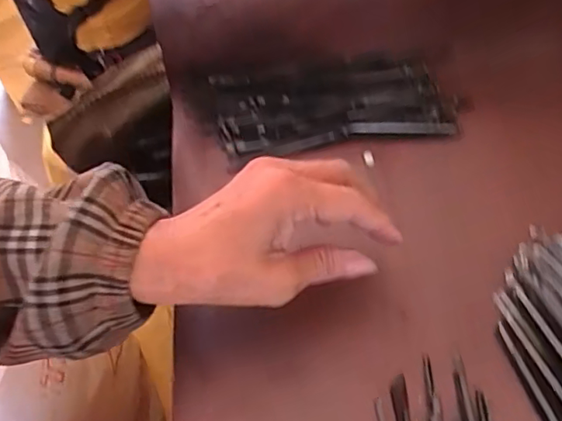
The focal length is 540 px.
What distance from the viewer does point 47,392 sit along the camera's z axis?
60.1 cm

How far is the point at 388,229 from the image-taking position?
31.2 centimetres

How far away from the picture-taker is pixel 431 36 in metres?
0.462

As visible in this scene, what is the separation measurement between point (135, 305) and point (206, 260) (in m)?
0.049

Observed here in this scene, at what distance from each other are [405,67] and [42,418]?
517 millimetres

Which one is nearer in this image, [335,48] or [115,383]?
[335,48]

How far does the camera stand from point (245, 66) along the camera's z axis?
46.2 cm

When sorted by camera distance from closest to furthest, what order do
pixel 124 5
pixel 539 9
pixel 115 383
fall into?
pixel 539 9, pixel 115 383, pixel 124 5

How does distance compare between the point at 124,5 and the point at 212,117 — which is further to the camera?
the point at 124,5

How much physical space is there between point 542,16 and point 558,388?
0.995 feet

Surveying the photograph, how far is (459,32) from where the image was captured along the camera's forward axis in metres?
0.458

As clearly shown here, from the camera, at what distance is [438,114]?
438mm

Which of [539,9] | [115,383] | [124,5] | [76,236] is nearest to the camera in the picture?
[76,236]

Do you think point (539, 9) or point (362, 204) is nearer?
point (362, 204)

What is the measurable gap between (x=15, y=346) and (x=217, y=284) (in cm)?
11.2

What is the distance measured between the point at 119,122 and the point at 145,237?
0.302 meters

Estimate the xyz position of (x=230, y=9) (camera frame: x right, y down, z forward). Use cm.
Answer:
(-3.9, -15.8, 43.4)

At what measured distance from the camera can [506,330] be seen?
0.324m

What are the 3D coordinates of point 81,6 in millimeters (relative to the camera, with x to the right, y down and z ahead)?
(-299, -307, 840)

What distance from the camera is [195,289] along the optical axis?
28.1 cm

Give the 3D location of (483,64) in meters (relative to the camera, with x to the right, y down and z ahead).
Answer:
(0.179, -0.129, 0.474)

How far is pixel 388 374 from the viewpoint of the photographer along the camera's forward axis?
313mm
